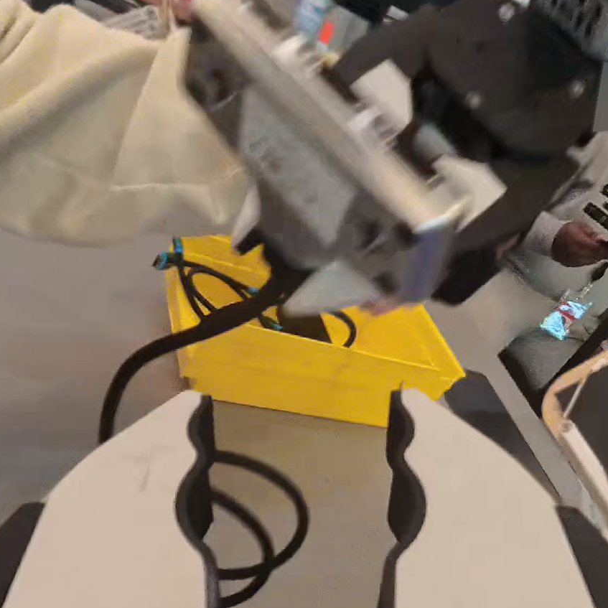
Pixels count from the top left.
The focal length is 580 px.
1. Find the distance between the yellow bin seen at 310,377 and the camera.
Depth: 576mm.
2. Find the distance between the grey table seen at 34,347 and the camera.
Depth: 535mm.
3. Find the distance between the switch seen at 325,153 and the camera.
Depth: 161mm.
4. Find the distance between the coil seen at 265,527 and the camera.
Depth: 463mm.
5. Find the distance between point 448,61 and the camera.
Depth: 251mm.
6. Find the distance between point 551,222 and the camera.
Depth: 1426mm.
